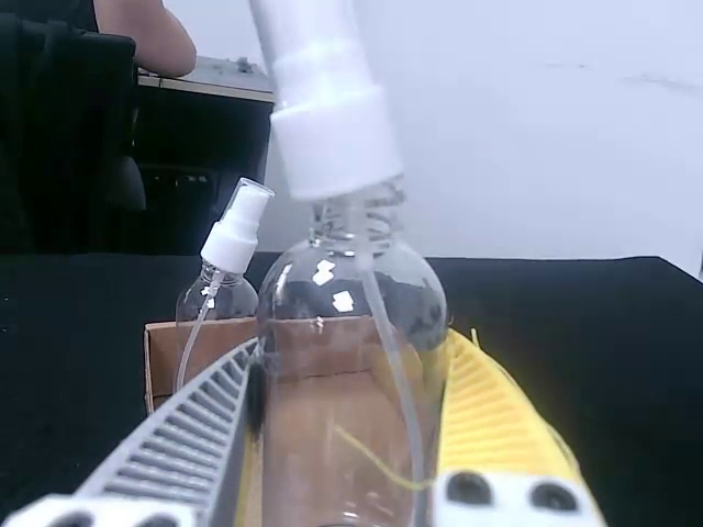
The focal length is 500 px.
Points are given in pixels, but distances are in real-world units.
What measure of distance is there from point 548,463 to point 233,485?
0.182 feet

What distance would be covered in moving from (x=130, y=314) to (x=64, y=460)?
0.137 metres

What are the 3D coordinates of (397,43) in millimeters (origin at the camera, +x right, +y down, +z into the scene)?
(148, -545, 1273)

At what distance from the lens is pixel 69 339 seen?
0.341m

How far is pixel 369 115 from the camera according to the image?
9.3 cm

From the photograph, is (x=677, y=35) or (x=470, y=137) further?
(x=470, y=137)

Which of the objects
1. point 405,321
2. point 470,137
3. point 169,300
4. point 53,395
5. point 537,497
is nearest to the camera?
point 537,497

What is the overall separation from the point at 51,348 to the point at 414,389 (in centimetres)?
30.7

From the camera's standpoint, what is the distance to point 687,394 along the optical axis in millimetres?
421

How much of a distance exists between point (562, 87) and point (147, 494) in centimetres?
89.2

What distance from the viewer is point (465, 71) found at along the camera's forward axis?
3.400 ft

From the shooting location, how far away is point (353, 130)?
0.092 meters

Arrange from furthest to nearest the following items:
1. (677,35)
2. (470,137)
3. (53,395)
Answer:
(470,137) → (677,35) → (53,395)

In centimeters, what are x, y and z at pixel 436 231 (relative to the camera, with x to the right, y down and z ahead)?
(22.2, -6.1, 113.4)

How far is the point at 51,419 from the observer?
28.0 cm

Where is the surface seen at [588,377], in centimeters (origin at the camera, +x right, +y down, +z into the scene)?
(20.8, 10.0, 41.9)

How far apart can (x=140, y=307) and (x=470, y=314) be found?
293 millimetres

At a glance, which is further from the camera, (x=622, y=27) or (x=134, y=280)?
(x=622, y=27)

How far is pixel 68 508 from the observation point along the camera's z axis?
0.072 metres

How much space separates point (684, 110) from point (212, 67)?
56.31 inches

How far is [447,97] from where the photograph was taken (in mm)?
1091

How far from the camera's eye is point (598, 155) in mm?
754

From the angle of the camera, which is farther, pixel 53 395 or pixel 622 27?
pixel 622 27
